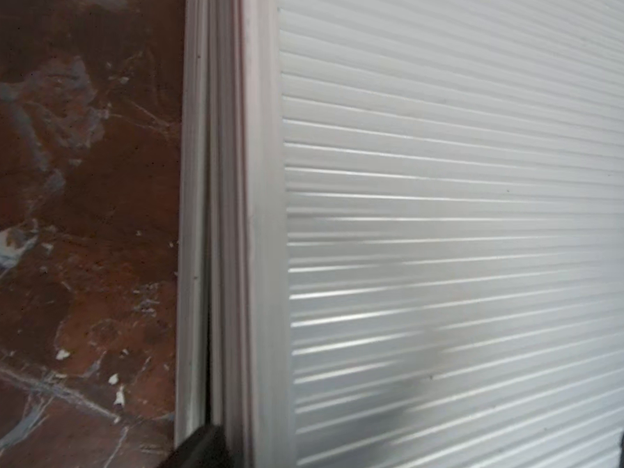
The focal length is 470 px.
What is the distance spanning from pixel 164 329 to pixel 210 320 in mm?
64

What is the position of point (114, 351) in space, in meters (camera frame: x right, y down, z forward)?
(-0.058, 0.033, 0.167)

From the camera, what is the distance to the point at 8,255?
15.7 centimetres

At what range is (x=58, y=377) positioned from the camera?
16.2 centimetres

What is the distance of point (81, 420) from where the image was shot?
16.4 cm

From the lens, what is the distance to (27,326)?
15.9 cm

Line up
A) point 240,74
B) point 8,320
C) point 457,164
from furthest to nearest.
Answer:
point 8,320, point 457,164, point 240,74

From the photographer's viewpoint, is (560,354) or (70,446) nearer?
(560,354)

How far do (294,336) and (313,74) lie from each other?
0.182 feet

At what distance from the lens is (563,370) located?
0.126m

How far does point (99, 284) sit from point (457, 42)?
12.9cm

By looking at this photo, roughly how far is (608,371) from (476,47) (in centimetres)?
10.2

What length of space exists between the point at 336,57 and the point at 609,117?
112mm

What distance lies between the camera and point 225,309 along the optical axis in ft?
0.337

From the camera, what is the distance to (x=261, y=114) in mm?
100

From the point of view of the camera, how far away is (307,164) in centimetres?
10.8

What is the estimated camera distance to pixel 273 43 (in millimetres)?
101

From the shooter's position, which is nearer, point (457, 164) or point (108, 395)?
point (457, 164)

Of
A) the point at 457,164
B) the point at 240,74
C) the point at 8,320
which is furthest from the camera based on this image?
the point at 8,320

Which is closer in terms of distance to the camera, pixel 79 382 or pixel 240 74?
pixel 240 74

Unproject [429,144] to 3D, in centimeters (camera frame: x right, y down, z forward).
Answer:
(3.1, -2.2, 12.0)

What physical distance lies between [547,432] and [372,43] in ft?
0.355

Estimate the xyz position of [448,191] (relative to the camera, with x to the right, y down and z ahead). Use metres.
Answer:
(0.037, -0.011, 0.121)
